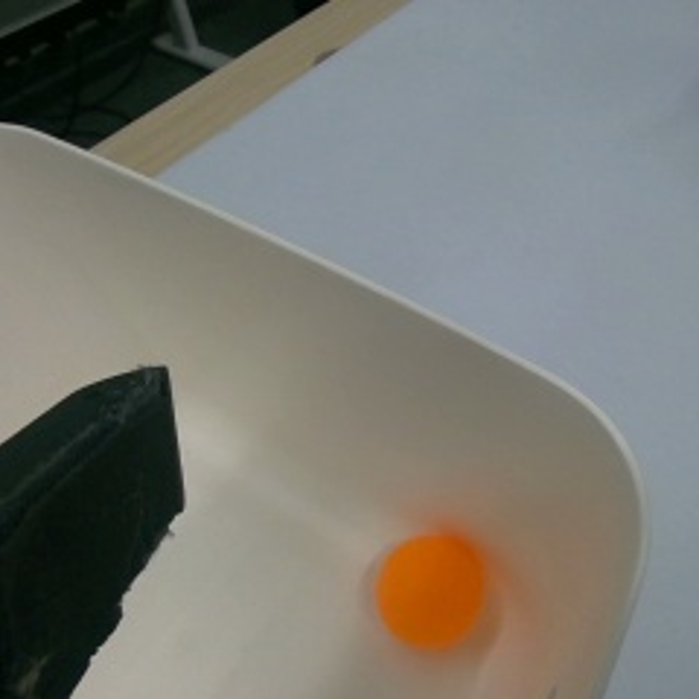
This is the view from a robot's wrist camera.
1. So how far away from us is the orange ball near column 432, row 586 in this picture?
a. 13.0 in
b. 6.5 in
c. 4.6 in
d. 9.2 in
d. 9.2 in
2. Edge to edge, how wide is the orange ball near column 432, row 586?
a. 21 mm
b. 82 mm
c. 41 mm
c. 41 mm
